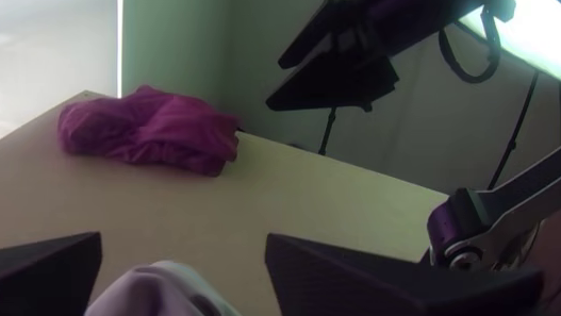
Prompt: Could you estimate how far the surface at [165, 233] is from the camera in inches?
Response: 16.1

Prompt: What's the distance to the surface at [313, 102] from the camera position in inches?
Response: 10.0

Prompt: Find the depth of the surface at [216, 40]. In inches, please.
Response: 65.0

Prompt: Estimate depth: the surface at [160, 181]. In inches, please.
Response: 19.2

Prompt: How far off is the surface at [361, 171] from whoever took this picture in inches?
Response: 24.5

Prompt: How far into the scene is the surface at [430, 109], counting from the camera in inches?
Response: 66.1

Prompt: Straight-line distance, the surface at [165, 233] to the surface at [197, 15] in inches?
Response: 47.0

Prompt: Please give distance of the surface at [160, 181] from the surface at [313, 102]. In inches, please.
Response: 12.2

